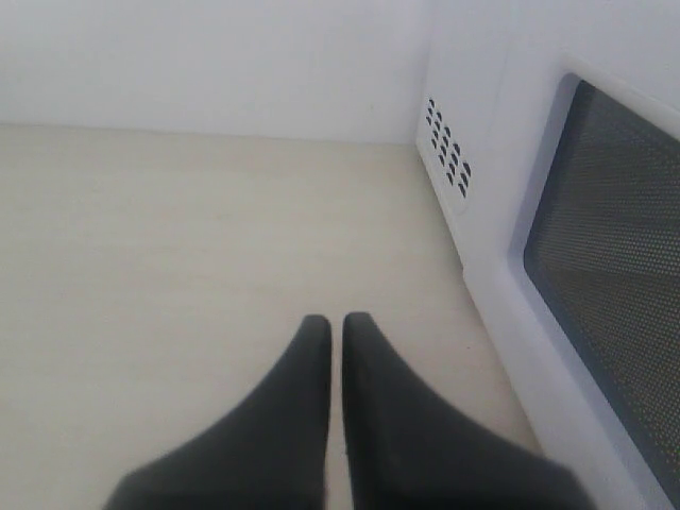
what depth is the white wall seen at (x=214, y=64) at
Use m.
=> About 0.591 metres from the camera.
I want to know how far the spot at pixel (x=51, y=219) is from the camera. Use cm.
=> It's about 47.0 centimetres away.
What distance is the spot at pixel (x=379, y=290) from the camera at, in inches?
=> About 16.4 inches from the camera.
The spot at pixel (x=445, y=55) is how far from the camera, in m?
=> I'd say 0.514 metres.
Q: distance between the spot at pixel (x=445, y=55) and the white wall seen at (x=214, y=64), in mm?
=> About 257 millimetres, straight-line.
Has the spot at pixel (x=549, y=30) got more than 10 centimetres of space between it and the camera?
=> yes
